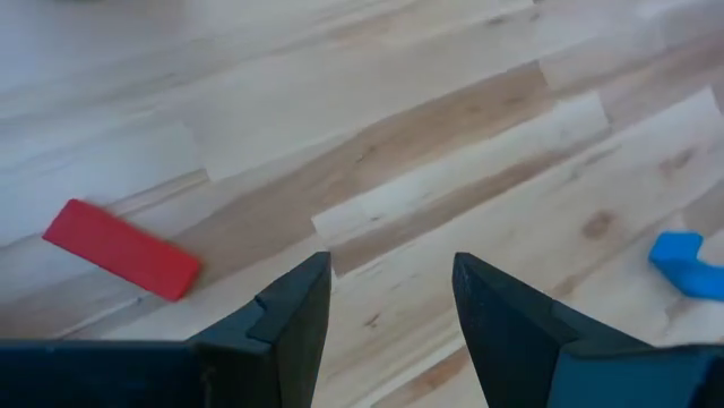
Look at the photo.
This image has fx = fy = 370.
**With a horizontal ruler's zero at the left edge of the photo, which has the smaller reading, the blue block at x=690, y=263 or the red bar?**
the red bar

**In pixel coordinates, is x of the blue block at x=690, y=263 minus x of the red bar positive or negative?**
positive

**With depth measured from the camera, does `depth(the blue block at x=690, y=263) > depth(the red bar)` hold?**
yes

